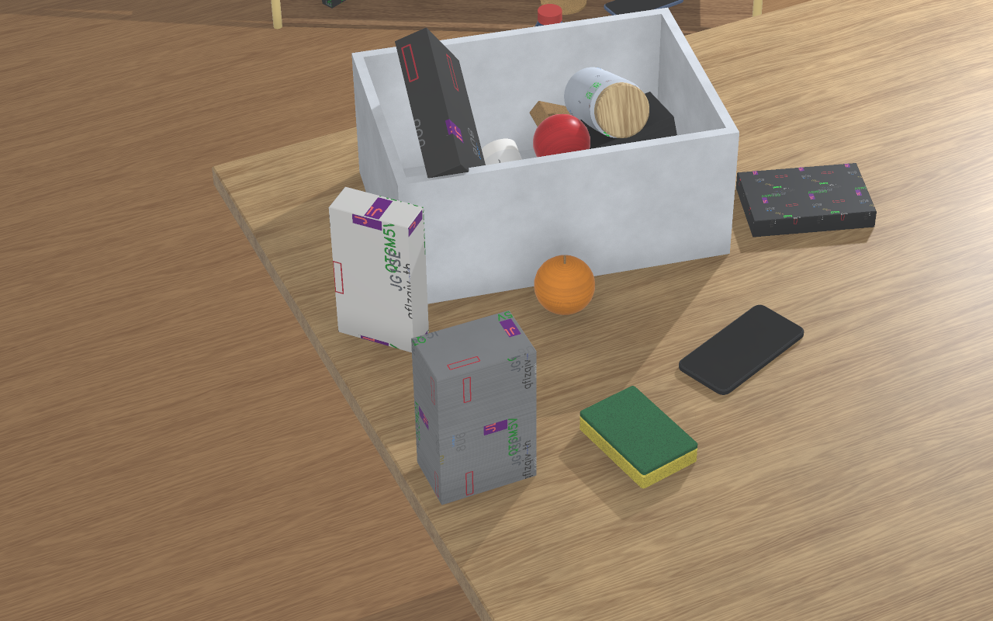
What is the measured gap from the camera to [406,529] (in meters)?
2.911

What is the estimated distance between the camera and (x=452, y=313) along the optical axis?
2.312 meters

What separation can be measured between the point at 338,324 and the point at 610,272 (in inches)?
12.49

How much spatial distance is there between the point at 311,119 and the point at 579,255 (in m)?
1.417

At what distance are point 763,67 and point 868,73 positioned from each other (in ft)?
0.435

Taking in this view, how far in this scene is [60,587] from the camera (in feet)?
9.305

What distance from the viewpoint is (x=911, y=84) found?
264.1cm

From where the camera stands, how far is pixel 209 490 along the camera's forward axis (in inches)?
117.01

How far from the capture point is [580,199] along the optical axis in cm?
228.3

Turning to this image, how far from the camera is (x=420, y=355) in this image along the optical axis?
2011 mm

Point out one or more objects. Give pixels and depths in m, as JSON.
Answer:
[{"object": "box", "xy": [805, 199], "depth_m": 2.422}]

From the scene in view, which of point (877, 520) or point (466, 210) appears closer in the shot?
point (877, 520)

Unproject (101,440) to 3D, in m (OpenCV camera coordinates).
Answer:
(-0.577, 0.190, 3.053)

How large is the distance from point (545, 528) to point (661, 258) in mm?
431

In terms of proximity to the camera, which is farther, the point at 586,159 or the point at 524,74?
the point at 524,74

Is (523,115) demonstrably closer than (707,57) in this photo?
Yes

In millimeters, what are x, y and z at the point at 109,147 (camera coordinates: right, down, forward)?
(-667, -280, 3604)

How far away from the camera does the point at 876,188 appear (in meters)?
2.477
